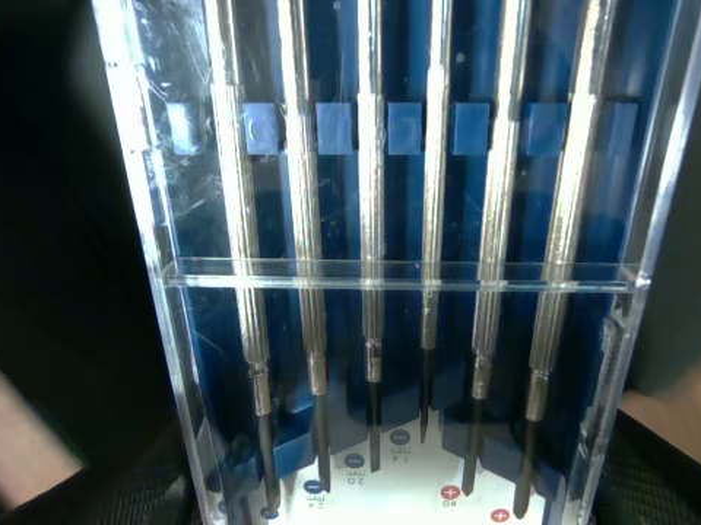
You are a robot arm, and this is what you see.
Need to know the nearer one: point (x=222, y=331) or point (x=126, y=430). Point (x=222, y=331)
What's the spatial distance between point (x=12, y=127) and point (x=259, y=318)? About 18.4 centimeters
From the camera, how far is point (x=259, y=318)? About 8.4 centimeters
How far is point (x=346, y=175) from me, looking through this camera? About 7.7 centimeters
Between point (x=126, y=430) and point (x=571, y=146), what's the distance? About 19.5 centimeters
